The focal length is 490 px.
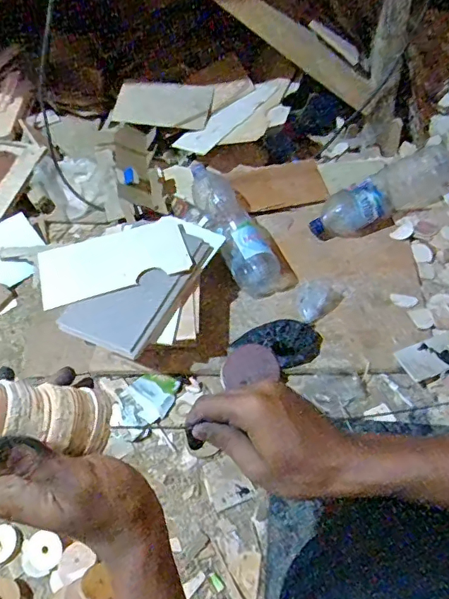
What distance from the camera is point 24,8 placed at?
1.168 m

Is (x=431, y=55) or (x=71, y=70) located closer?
(x=431, y=55)

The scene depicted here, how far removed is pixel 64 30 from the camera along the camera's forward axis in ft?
3.814

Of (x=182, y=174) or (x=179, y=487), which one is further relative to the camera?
(x=182, y=174)

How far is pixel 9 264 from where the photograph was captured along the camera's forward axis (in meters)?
1.004

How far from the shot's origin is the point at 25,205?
107.5 centimetres

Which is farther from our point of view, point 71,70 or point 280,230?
point 71,70

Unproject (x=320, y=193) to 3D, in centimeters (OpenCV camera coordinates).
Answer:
(20.7, -23.0, 105.2)

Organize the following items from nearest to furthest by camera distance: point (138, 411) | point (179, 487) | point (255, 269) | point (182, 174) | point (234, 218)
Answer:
point (179, 487) → point (138, 411) → point (255, 269) → point (234, 218) → point (182, 174)

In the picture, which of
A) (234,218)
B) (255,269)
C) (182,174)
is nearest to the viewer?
(255,269)

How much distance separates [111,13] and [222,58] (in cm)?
27.7

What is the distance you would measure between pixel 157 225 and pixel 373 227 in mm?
438

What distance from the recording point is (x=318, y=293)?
0.888 metres

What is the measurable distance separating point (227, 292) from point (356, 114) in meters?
0.509

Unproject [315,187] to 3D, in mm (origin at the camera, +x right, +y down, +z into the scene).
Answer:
(197, -243, 1055)

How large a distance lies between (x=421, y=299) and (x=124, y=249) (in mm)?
563

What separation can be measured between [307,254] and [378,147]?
327 millimetres

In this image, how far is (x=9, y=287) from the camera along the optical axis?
0.999 metres

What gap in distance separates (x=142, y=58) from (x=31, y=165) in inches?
14.56

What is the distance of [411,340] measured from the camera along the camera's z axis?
84.8cm

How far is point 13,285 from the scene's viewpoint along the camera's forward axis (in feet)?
3.282

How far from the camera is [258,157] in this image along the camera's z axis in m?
1.087

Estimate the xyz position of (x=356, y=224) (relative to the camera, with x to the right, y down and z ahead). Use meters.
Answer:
(0.267, -0.150, 0.979)
